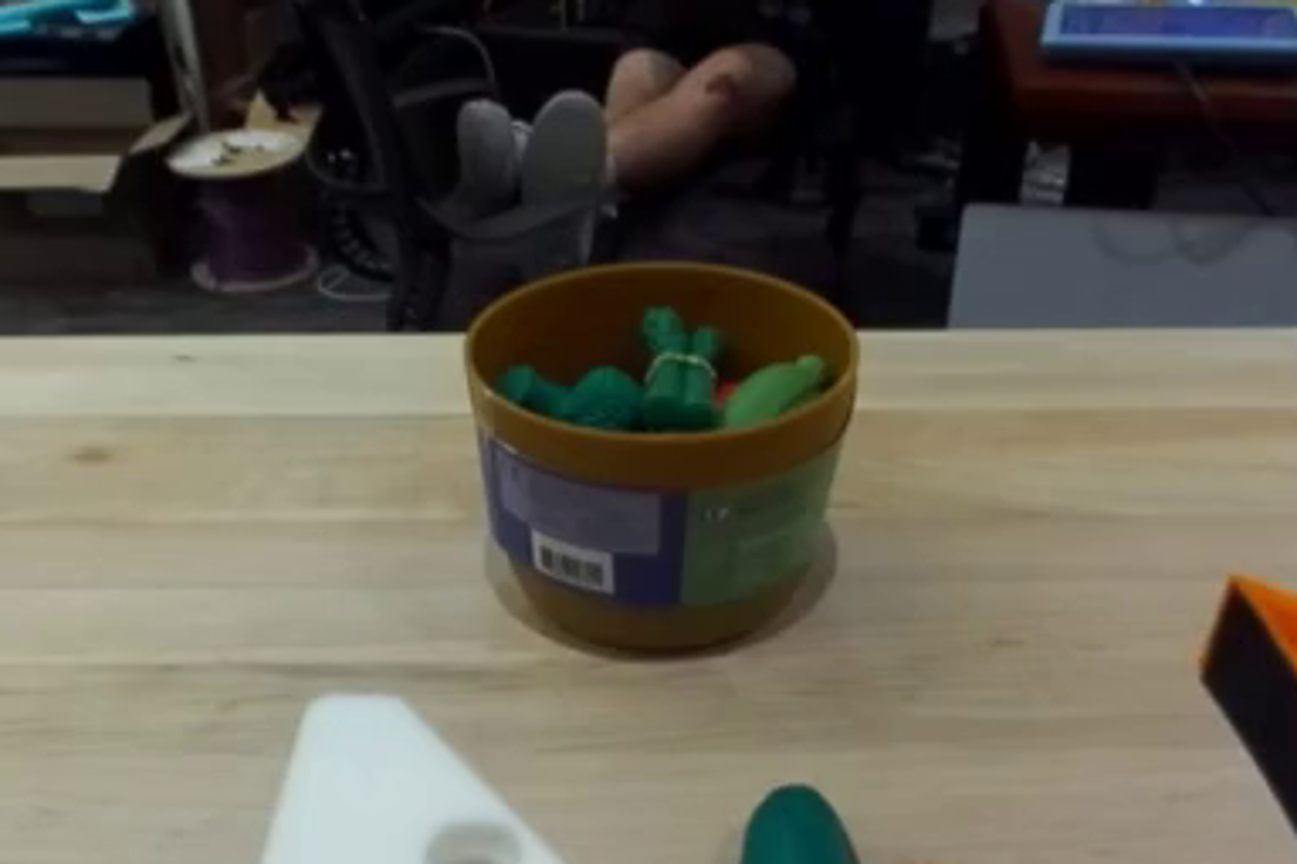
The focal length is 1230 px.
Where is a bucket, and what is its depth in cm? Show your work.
Location: (655, 526)
Edges: (482, 457), (834, 457)
Size in pixels = 834 - 482 = 352 px
True size ~ 12.1 cm
Depth = focal length * true size / size in pixels = 1230 * 12.1 / 352 = 42.3 cm
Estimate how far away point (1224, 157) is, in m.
1.460
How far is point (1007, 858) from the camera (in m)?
0.373
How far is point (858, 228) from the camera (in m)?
3.012
